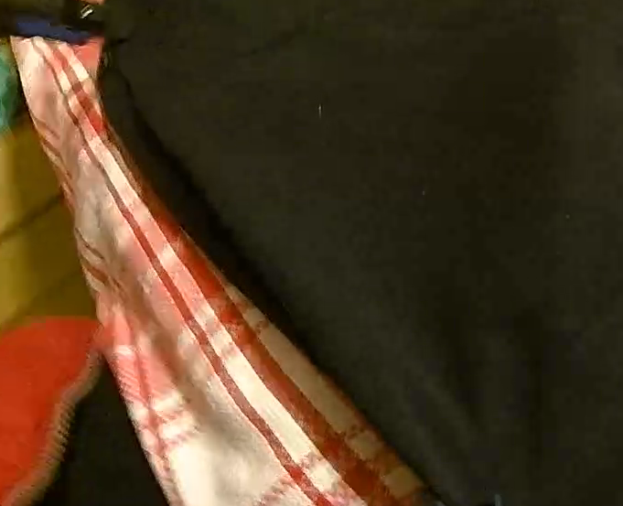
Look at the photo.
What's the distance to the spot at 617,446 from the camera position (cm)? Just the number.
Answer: 10.8
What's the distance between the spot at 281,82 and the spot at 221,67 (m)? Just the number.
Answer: 0.033
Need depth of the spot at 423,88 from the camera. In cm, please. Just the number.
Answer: 18.6
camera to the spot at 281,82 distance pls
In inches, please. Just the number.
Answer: 8.3
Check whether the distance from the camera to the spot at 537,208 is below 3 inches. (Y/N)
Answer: N
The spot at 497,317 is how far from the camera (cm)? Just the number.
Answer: 13.3
